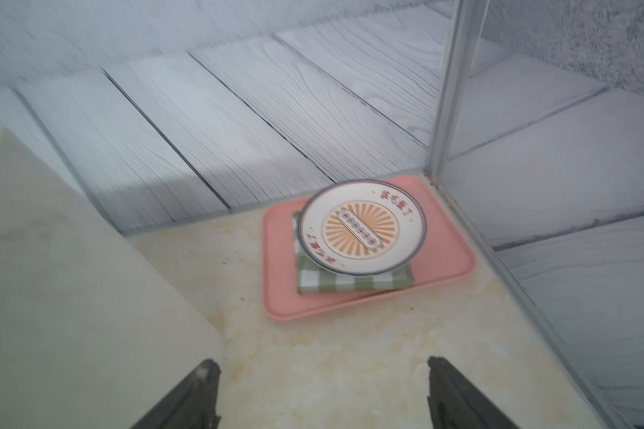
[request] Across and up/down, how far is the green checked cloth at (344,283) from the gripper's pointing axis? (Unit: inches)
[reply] right 0.7 inches and down 5.0 inches
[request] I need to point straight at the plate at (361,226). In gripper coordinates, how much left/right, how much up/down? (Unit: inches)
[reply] right 1.9 inches and down 3.7 inches
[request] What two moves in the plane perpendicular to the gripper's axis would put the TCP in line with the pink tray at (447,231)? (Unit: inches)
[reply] right 7.1 inches and down 4.0 inches
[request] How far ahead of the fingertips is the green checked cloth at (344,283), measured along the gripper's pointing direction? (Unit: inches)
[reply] approx. 7.5 inches
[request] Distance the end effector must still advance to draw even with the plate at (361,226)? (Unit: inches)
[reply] approx. 10.8 inches
